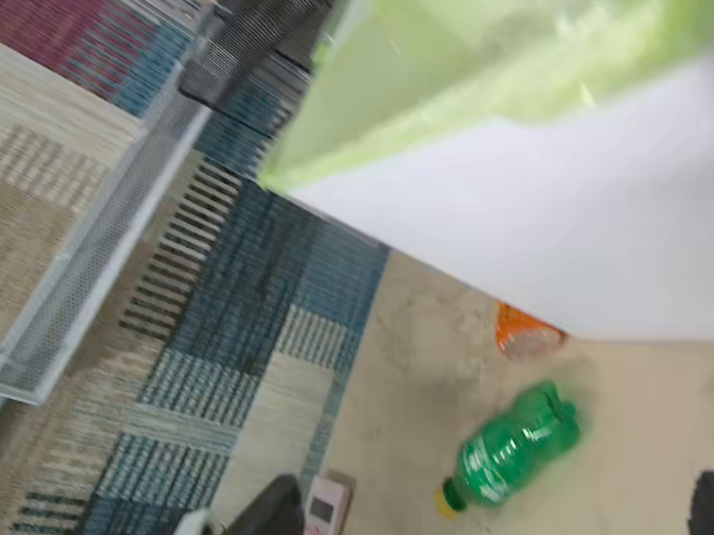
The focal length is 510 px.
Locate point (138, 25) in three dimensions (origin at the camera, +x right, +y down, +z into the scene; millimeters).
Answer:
(-293, -325, 803)

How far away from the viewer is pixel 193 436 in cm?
81.3

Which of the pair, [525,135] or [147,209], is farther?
[147,209]

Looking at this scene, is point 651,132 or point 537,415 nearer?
point 651,132

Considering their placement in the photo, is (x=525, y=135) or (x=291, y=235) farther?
(x=291, y=235)

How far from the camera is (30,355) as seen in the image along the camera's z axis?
67.2 cm

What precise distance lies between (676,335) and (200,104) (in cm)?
63.8

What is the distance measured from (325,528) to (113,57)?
0.649m

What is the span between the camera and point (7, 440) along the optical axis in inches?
28.88

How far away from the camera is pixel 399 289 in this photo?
811mm

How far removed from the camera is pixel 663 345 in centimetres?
39.2

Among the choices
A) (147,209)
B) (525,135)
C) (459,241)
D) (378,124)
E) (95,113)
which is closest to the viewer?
(525,135)

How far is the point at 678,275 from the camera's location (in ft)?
0.852

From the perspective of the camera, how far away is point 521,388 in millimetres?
519

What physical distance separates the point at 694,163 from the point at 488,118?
79mm

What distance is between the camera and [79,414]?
762 millimetres

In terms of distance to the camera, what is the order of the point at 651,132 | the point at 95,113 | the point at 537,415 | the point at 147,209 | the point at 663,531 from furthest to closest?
1. the point at 95,113
2. the point at 147,209
3. the point at 537,415
4. the point at 663,531
5. the point at 651,132

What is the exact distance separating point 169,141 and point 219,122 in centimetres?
11.1

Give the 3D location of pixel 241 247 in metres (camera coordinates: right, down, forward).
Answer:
(-0.160, -0.034, 0.853)

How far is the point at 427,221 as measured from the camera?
0.308m

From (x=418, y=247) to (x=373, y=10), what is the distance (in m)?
0.180

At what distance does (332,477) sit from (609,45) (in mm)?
731

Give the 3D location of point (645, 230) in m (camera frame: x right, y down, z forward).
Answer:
(0.139, -0.016, 0.222)
